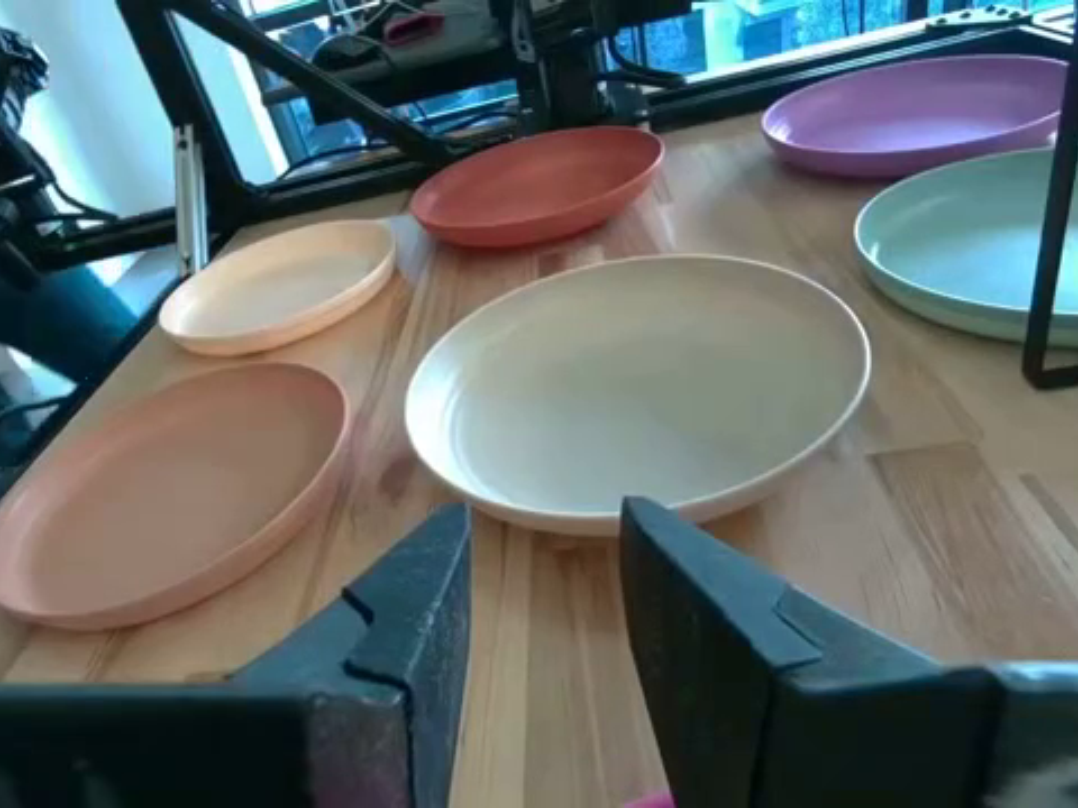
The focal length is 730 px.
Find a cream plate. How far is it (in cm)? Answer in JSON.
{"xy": [643, 382], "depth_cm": 35.8}
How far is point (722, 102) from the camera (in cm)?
65.9
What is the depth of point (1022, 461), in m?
0.26
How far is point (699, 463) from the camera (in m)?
0.30
